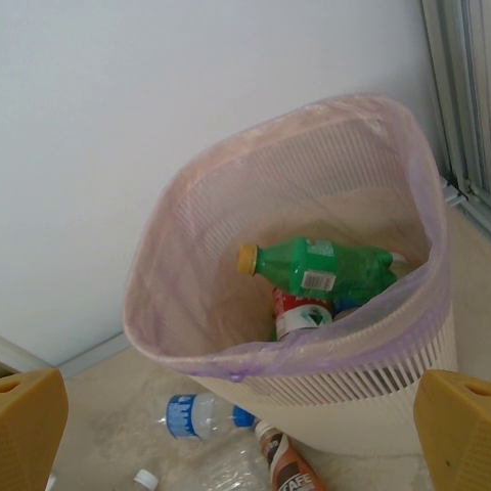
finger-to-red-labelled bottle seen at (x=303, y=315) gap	13.2 inches
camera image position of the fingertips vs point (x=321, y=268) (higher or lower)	lower
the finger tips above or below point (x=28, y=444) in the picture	above
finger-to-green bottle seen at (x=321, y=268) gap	12.1 inches
